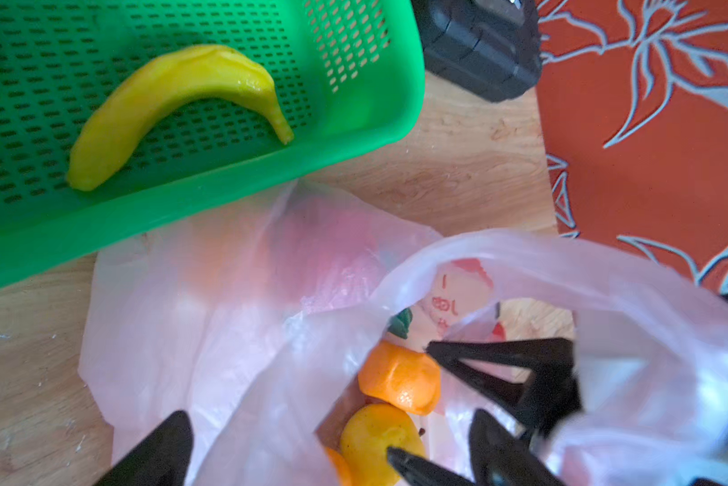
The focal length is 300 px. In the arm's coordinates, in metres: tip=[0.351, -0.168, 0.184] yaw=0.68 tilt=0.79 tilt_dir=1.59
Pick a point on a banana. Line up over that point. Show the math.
Banana: at (170, 105)
Where the gripper would land: (211, 350)
Gap right in the picture ≈ -0.041 m
Gap up in the picture ≈ 0.155 m
Picture right, in the arm's axes = (cos(yaw), sin(yaw)) = (cos(0.68), sin(0.68)) = (0.778, 0.629)
Picture up, in the arm's axes = (-sin(yaw), cos(yaw)) = (-0.629, 0.778)
Move = gap right · picture right + gap up · picture up = -0.041 · (0.778, 0.629) + 0.155 · (-0.629, 0.778) = (-0.129, 0.095) m
Goal = tip + move = (0.351, -0.168) + (-0.129, 0.095) = (0.222, -0.073) m
Length of the move = √((-0.129)² + 0.095²) = 0.160 m
Lined up before the move (within 0.02 m)? 0.160 ≥ 0.02, so no
